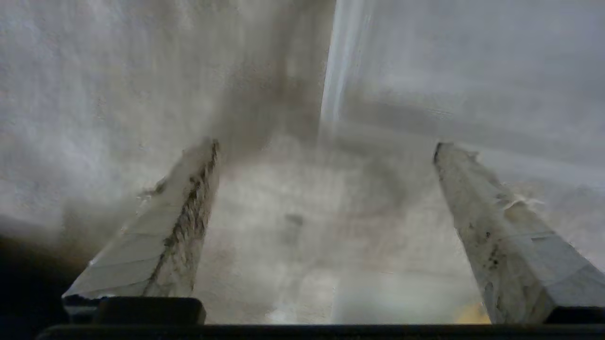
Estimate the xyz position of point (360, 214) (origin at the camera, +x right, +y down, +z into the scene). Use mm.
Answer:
(33, 25, 177)

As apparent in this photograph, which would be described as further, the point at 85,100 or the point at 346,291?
the point at 346,291

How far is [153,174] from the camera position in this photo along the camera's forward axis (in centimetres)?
18.5

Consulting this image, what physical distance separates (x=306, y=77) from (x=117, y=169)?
0.137m

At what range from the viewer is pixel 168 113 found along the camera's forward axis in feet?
0.487

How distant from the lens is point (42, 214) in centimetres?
25.3

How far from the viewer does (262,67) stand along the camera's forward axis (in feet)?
0.419

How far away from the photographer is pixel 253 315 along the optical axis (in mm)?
333

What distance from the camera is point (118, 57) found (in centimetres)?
13.1

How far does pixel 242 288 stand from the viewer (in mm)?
284

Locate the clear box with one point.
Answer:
[401, 301]

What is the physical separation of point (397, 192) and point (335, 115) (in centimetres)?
5.8

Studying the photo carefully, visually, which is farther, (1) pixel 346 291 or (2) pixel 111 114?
(1) pixel 346 291

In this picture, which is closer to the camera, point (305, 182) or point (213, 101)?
point (213, 101)

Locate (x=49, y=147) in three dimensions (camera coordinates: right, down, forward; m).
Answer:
(-0.157, -0.015, 0.185)

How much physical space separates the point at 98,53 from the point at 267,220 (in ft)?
0.411

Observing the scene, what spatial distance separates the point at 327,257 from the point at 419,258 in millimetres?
62

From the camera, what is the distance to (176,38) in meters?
0.120
